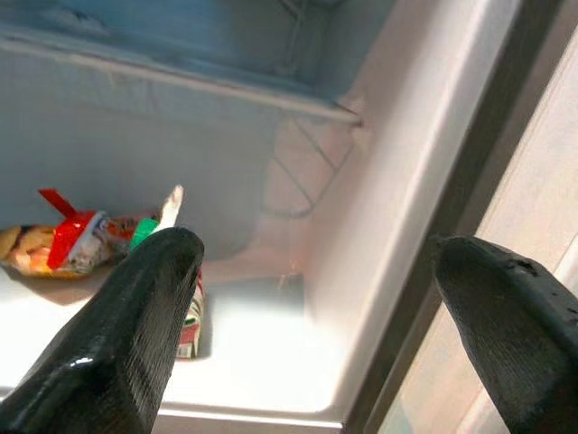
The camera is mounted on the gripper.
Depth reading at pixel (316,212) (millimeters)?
Roughly 348 mm.
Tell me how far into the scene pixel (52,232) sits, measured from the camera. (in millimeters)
Roughly 284 mm from the viewpoint.
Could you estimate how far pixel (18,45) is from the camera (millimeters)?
240 mm.
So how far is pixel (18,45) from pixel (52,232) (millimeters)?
Somewhere around 134 mm.
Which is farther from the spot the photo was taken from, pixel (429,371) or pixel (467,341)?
Pixel (429,371) sits farther back.
